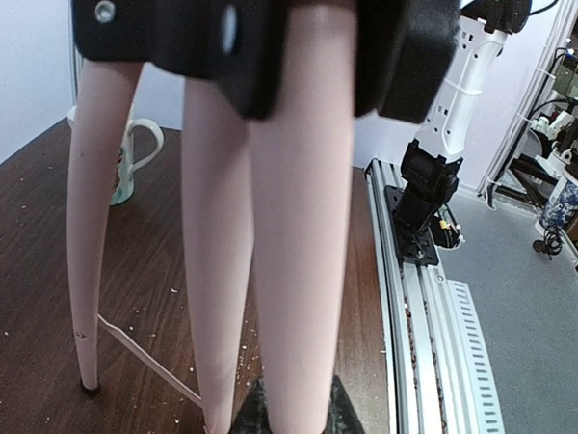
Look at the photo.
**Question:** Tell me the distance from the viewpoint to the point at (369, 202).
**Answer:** I'd say 0.565 metres.

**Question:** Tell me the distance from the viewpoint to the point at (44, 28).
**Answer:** I'd say 0.462 metres.

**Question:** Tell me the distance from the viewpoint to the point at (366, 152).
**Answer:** I'd say 0.685 metres.

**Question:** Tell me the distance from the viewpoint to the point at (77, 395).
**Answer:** I'd say 0.223 metres.

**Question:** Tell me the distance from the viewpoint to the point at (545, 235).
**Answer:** I'd say 0.547 metres.

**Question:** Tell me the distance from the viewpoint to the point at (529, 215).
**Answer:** I'd say 0.661 metres.

